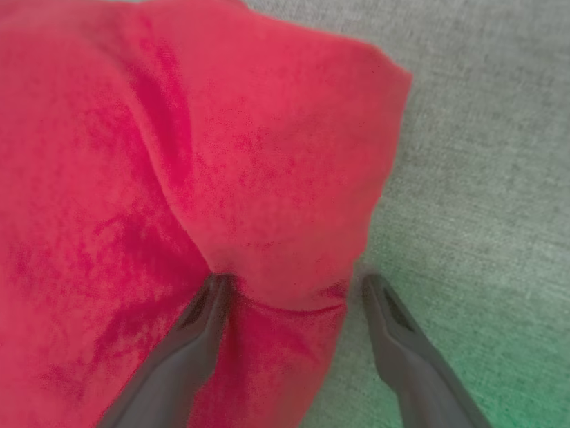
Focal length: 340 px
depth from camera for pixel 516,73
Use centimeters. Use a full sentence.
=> Pixel 516,73 is at a depth of 9.5 centimeters.
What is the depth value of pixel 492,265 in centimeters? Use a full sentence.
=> The camera's distance to pixel 492,265 comes out to 9.5 centimeters.
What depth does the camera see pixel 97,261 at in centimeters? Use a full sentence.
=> The distance from the camera to pixel 97,261 is 12.3 centimeters.
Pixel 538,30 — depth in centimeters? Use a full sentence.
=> From the viewpoint of this photo, pixel 538,30 is 9.6 centimeters away.
